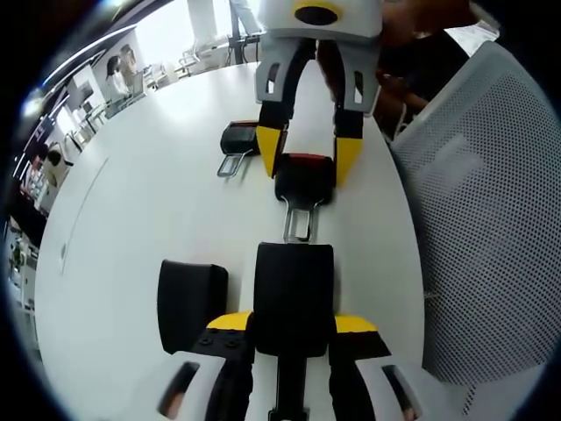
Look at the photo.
| pixel (434, 150) range from camera | 14.3 cm |
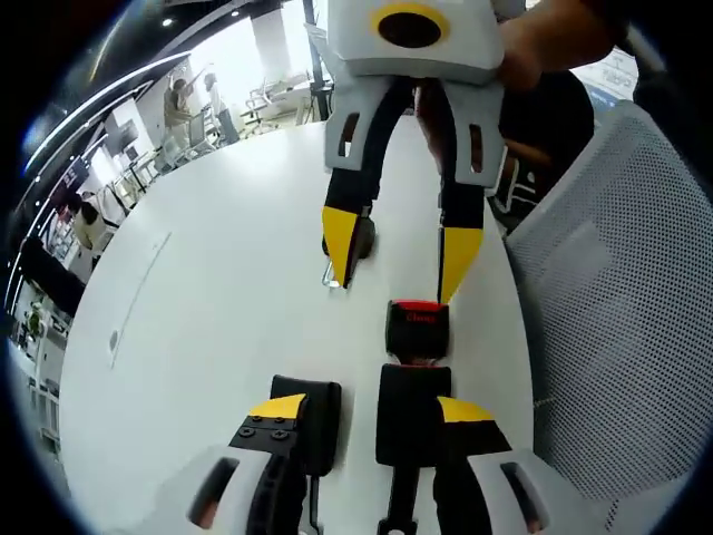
| pixel (243, 298) range from camera | 22.5 cm |
